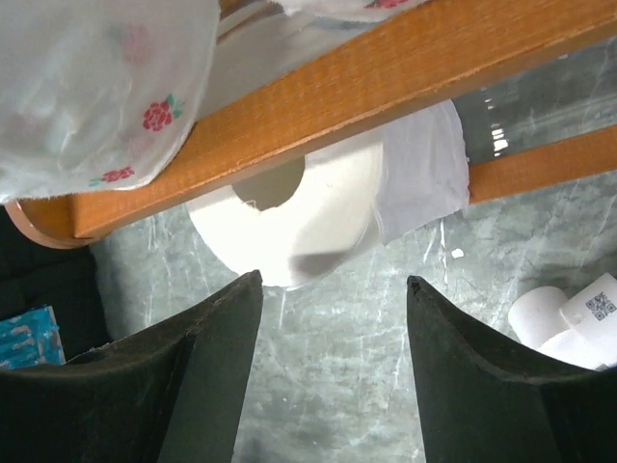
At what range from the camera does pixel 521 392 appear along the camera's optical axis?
0.045 meters

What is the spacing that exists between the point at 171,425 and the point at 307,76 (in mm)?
82

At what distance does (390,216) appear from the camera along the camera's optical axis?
14.6 cm

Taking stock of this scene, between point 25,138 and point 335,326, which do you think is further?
point 335,326

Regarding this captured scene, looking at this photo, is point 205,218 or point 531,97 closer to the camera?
point 205,218

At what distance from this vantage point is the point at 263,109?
0.114 m

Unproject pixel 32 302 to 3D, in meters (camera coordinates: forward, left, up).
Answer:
(0.407, 0.253, -0.065)

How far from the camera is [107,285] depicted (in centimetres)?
47.9

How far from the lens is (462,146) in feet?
0.670

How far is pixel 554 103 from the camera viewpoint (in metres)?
0.204

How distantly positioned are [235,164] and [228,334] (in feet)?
0.155

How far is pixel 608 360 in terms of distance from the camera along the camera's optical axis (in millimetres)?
179

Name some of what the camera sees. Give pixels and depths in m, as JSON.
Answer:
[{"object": "roll", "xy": [304, 217], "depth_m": 0.155}, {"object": "orange rail", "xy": [394, 72], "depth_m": 0.091}]

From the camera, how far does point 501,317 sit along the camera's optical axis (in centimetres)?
24.6

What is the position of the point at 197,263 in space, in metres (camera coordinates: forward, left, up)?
(0.388, 0.099, -0.029)

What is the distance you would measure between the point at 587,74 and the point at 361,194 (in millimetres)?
147

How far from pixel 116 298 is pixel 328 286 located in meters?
0.278

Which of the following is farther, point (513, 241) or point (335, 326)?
point (335, 326)
